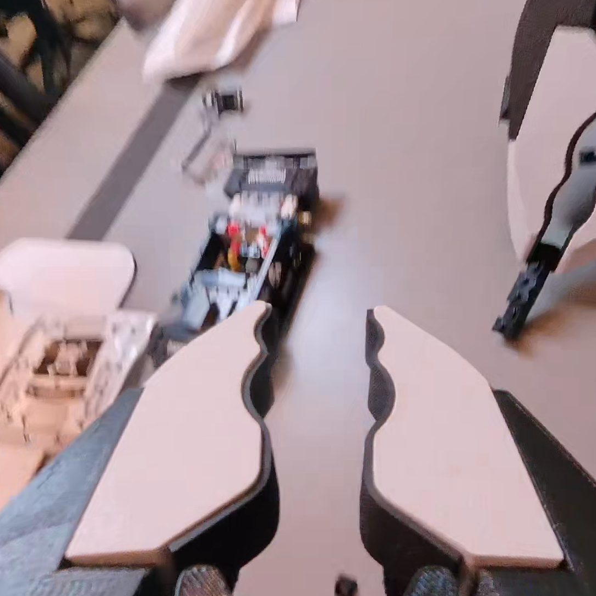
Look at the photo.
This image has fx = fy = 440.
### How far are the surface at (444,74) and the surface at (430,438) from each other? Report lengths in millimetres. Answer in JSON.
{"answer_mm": 324}

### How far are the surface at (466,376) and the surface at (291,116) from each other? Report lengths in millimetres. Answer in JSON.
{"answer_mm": 324}

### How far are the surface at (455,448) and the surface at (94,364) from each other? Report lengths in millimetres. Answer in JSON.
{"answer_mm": 275}

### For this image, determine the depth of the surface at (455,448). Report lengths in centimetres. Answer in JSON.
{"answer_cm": 7.5}

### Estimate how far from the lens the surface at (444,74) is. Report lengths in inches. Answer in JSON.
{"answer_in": 13.0}

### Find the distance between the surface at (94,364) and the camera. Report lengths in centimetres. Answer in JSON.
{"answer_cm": 29.8}

